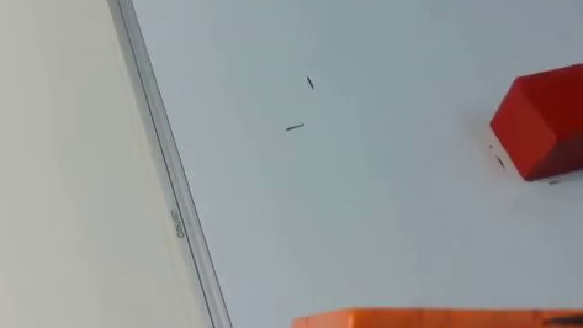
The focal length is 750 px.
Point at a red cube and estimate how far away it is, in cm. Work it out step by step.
Position in the image: (542, 117)
Endpoints: (535, 74), (557, 174)
Apparent size = √((557 - 535)² + (174 - 74)²) = 102 px
True size ≈ 6.7 cm
Distance from the camera = focal length × true size / apparent size = 750 × 6.7 / 102 = 49.3 cm
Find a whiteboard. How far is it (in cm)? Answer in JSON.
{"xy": [337, 42], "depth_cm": 56.4}
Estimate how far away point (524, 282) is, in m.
0.460
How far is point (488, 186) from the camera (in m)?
0.496
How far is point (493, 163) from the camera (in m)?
0.507
